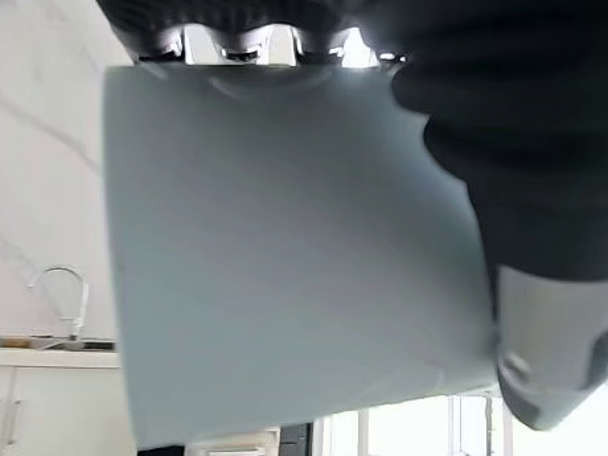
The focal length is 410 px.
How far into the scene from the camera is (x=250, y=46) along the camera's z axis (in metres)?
0.110

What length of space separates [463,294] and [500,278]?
12 mm

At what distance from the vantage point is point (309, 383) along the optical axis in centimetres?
7.9

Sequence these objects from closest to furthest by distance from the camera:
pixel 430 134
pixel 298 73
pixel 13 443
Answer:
pixel 430 134 < pixel 298 73 < pixel 13 443

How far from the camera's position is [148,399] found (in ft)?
0.247

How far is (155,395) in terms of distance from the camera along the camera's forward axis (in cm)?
7.5

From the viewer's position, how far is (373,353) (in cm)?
8.1

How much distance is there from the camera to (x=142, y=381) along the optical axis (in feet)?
0.243

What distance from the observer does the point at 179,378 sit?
75 millimetres

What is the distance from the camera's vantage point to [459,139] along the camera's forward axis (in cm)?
6.3

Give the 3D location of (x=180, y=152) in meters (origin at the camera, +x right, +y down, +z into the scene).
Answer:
(-0.024, -0.014, 0.080)

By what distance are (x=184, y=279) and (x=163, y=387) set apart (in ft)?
0.067

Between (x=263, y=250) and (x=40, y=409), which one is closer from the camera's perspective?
(x=263, y=250)

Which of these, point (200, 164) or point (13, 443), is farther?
point (13, 443)

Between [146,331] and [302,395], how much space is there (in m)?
0.032

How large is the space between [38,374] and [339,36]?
1555 millimetres

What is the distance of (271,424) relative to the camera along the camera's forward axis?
8.1 cm

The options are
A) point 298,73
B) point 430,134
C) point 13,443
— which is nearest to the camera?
point 430,134

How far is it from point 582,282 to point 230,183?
61 millimetres

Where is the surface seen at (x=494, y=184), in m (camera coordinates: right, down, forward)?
(0.028, -0.006, 0.061)

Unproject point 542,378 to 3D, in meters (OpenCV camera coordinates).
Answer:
(0.046, 0.029, 0.078)
